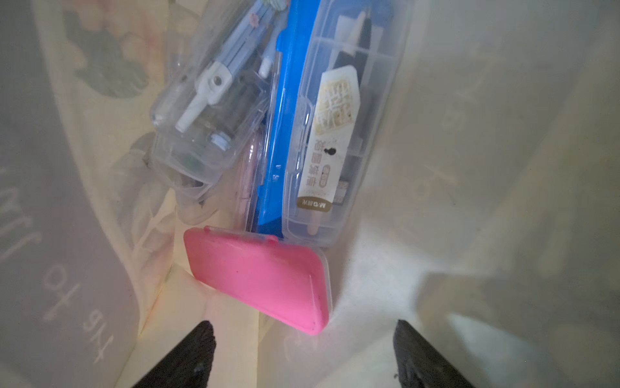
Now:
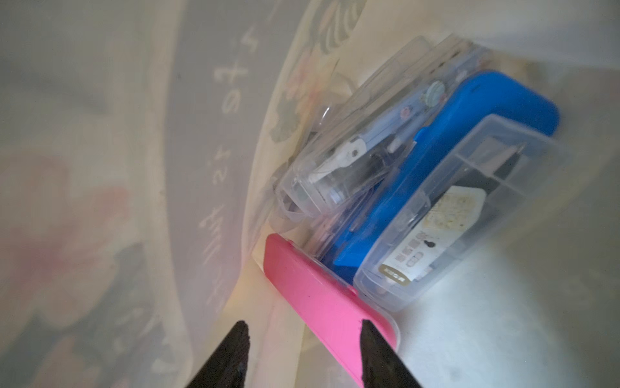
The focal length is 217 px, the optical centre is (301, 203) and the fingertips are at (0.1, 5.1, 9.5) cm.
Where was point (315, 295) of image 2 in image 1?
[241, 266]
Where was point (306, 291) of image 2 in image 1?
[233, 268]
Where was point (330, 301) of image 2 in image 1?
[257, 263]
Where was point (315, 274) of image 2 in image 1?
[234, 243]
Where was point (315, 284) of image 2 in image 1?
[237, 254]
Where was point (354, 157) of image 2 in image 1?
[220, 86]
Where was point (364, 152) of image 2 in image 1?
[230, 79]
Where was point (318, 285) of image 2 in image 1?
[240, 253]
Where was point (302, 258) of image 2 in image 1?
[221, 236]
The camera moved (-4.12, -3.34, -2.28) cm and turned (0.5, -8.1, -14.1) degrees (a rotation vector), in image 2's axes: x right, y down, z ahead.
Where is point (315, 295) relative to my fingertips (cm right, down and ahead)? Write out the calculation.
Same point in image 1: (241, 266)
Lens distortion: small
Without the rotation = (241, 266) rotated by (-0.5, 8.1, 14.1) degrees = (259, 254)
Disparity in x = 259 - 315 = -56 px
Pixels from centre = 259 - 301 = -42 px
Depth = (focal length × move right - pixels from centre × move ahead) / disparity = (217 × (-4.12) - (-42) × (-2.28)) / (-56) = (-894.04 - 95.76) / (-56) = -989.8 / (-56) = 17.7 cm
Right of the camera ≈ 1.1 cm
Down from the camera ≈ 7.0 cm
From the fingertips = (right, down, depth) - fingertips = (1.1, 7.0, 17.7) - (0.1, 5.1, 9.5) = (1.0, 1.9, 8.2) cm
Between the fingers? no
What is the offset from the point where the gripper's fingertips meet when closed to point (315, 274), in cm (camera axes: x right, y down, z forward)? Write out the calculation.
Same point in image 1: (234, 243)
Lens distortion: small
Without the rotation = (234, 243) rotated by (-0.5, 8.1, 14.1) degrees = (258, 230)
Disparity in x = 258 - 315 = -57 px
Pixels from centre = 258 - 301 = -43 px
Depth = (focal length × move right - pixels from centre × move ahead) / disparity = (217 × (-4.12) - (-43) × (-2.28)) / (-57) = (-894.04 - 98.04) / (-57) = -992.08 / (-57) = 17.4 cm
Right of the camera ≈ 1.1 cm
Down from the camera ≈ 5.3 cm
From the fingertips = (right, down, depth) - fingertips = (1.1, 5.3, 17.4) - (0.1, 5.1, 9.5) = (1.0, 0.2, 7.9) cm
Between the fingers? no
